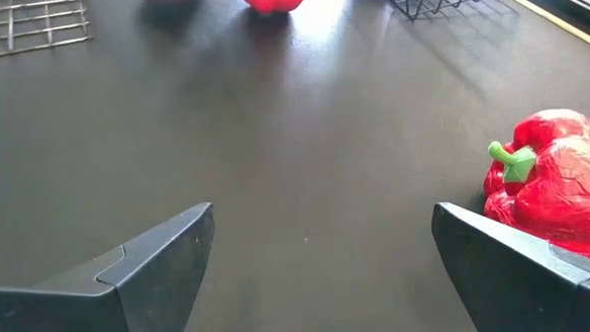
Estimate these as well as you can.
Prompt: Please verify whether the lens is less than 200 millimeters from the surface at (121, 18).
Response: Nope.

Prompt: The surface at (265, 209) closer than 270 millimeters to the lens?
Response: Yep.

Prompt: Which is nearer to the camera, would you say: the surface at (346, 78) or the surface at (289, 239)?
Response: surface at (289, 239)

